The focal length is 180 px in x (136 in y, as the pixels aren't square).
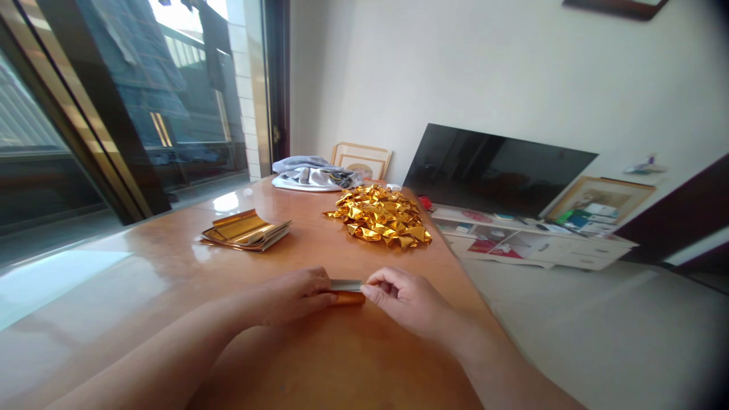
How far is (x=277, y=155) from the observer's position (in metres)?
1.33

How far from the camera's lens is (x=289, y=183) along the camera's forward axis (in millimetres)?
846

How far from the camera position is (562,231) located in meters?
1.59

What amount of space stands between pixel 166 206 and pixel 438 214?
5.073ft

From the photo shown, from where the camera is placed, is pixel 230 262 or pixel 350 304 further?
pixel 230 262

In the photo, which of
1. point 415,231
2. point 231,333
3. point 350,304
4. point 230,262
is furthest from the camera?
point 415,231

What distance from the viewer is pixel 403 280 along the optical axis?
249 millimetres

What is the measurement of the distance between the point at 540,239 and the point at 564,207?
1.763ft

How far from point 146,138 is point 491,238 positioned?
13.598 ft

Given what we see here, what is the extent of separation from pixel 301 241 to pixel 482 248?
71.85 inches

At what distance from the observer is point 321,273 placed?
0.31 metres

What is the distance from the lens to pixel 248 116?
46.87 inches

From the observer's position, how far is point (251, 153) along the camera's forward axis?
135.9 cm

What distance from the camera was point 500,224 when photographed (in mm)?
1507

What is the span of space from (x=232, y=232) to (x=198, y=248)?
0.248 ft

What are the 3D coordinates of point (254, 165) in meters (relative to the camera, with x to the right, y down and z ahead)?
(-0.875, -0.472, 1.428)

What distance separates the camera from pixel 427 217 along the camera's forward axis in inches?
29.72

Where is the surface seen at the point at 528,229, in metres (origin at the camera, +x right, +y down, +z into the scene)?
(1.337, 0.207, 1.500)

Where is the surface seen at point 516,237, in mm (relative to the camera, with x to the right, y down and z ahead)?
(1342, 323, 1627)

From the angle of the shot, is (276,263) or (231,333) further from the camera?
(276,263)

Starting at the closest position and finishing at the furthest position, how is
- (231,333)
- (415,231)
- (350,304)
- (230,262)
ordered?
(231,333) → (350,304) → (230,262) → (415,231)

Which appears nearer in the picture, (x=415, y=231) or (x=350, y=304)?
(x=350, y=304)

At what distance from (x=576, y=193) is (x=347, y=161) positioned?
86.62 inches
